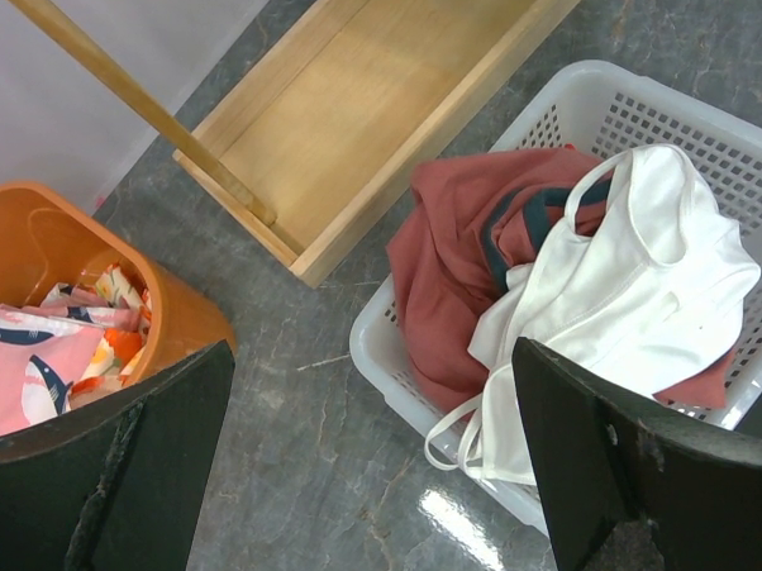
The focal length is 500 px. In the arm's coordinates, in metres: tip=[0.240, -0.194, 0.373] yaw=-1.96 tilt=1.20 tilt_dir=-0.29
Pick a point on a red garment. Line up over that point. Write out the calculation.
Red garment: pixel (447, 286)
Going straight down, the gripper lands at: (457, 408)
Error right in the image ≈ -0.003 m
Error up in the image ≈ 0.099 m
Image right, in the arm's axes = (cos(yaw), sin(yaw)) = (cos(-1.96), sin(-1.96)) = (-0.379, -0.925)
Image up, in the arm's axes = (-sin(yaw), cos(yaw)) = (0.925, -0.379)
Move = error right · image right + error up · image up = -0.003 · (-0.379, -0.925) + 0.099 · (0.925, -0.379) = (0.093, -0.035) m
Target = tip + move = (0.240, -0.194) + (0.093, -0.035) = (0.333, -0.229) m
Distance to move = √(0.093² + (-0.035)²) = 0.099 m
Lined up to begin with (within 0.02 m)? 0.099 ≥ 0.02, so no
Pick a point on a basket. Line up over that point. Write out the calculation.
Basket: pixel (601, 109)
Going straight down, the gripper lands at: (457, 408)
Error right in the image ≈ 0.145 m
Error up in the image ≈ 0.267 m
Image right, in the arm's axes = (cos(yaw), sin(yaw)) = (cos(-1.96), sin(-1.96)) = (-0.379, -0.925)
Image up, in the arm's axes = (-sin(yaw), cos(yaw)) = (0.925, -0.379)
Move = error right · image right + error up · image up = 0.145 · (-0.379, -0.925) + 0.267 · (0.925, -0.379) = (0.192, -0.235) m
Target = tip + move = (0.240, -0.194) + (0.192, -0.235) = (0.432, -0.429) m
Distance to move = √(0.192² + (-0.235)²) = 0.303 m
Lined up to begin with (within 0.02 m)? 0.303 ≥ 0.02, so no
